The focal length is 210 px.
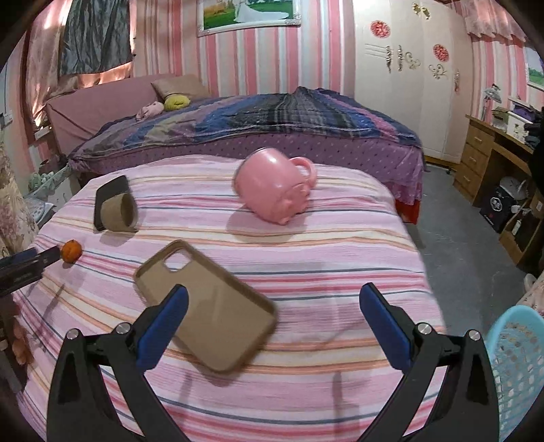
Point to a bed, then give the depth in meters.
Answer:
[272,119], 0.773 meters

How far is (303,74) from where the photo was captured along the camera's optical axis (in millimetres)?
2089

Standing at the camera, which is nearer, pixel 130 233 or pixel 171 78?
pixel 130 233

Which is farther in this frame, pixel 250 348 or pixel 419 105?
pixel 419 105

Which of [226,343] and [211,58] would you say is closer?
[226,343]

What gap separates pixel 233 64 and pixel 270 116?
2.106m

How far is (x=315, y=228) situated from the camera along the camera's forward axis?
0.787 ft

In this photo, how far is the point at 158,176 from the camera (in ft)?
1.170

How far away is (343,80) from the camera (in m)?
2.055

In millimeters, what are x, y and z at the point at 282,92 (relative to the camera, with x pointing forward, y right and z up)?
(2279, 122, 1643)

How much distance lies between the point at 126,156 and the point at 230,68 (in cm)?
210.0

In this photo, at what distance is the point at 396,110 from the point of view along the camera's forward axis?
1.648m

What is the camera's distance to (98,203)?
0.292 m

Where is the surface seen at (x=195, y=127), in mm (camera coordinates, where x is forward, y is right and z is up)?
(811, -341, 423)

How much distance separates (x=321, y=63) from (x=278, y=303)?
276.8cm

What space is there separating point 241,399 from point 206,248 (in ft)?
0.527

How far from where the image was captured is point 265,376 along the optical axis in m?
0.121

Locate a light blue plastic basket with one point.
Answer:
(520, 360)

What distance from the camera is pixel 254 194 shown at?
233 mm
